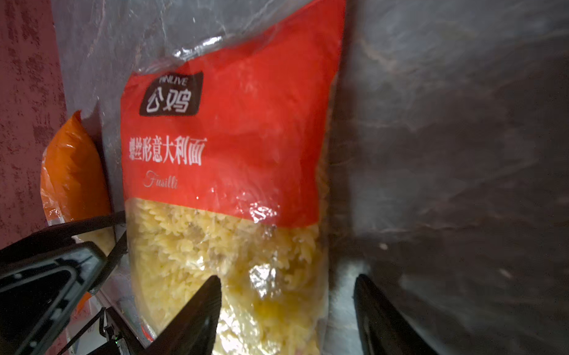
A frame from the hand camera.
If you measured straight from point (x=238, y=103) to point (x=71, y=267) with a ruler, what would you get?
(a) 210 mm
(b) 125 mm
b

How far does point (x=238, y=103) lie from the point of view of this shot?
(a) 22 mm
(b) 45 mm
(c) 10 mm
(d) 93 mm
d

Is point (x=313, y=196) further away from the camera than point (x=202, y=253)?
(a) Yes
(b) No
b

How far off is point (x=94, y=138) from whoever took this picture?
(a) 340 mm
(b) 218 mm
a

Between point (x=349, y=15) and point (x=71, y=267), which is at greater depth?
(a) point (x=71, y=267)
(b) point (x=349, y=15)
a

